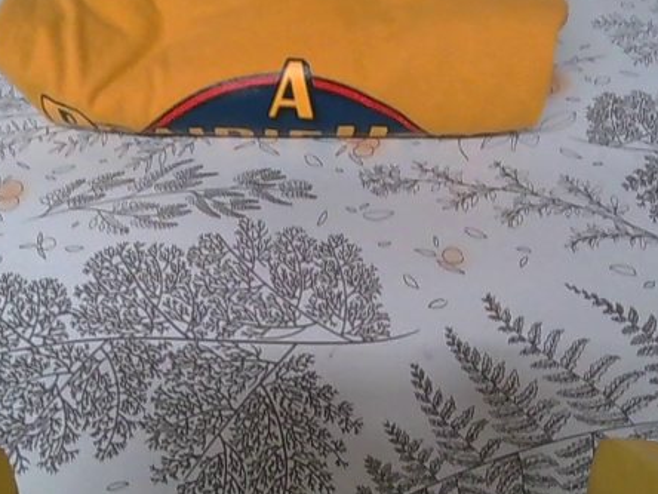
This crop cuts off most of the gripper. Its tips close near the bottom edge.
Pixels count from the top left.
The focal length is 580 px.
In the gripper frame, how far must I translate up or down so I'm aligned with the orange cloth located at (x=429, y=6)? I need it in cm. up 6.3 cm
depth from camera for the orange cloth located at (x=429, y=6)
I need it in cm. 22.0 cm
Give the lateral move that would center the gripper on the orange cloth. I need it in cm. right 5.1 cm
